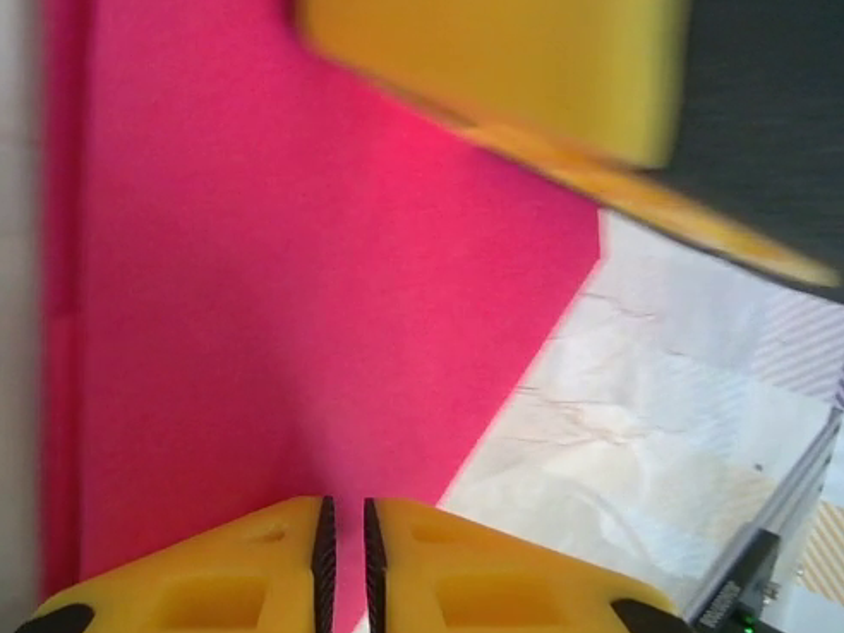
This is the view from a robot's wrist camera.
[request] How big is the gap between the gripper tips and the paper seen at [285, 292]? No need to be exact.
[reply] 4 cm.
